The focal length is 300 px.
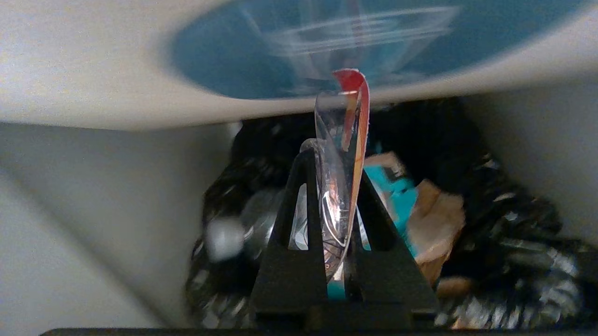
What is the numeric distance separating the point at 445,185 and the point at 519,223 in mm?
70

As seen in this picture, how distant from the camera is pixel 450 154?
299mm

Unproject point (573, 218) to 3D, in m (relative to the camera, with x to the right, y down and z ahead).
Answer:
(0.235, 0.041, 0.258)

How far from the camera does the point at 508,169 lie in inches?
11.68

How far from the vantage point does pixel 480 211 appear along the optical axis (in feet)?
0.86

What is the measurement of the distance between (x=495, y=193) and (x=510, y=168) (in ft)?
0.18

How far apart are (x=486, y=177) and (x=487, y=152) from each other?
0.04 metres

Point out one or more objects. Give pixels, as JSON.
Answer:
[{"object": "black liner", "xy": [514, 224]}]

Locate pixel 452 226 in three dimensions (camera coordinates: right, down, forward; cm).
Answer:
(13.9, 5.0, 27.4)

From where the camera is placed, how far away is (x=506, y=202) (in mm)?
252

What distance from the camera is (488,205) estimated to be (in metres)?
0.26

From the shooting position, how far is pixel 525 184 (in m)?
0.28

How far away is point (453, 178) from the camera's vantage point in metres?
0.29

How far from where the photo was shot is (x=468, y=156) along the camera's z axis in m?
0.29
